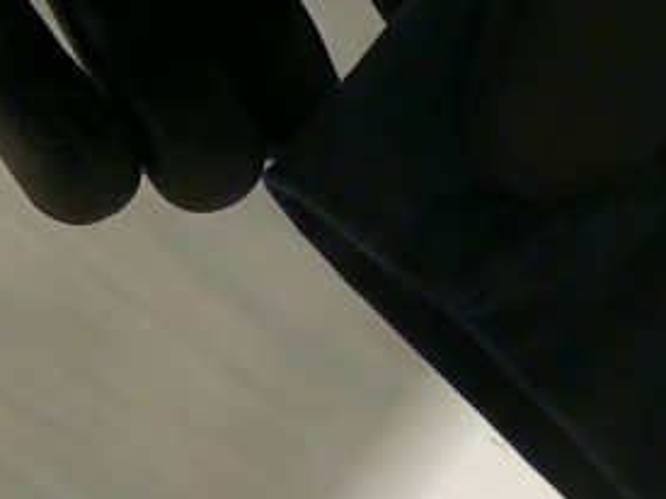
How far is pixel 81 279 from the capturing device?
0.548 meters

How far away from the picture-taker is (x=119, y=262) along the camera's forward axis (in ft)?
1.826

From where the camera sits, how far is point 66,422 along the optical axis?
1.806 ft

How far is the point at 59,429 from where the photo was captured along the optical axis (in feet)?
1.803
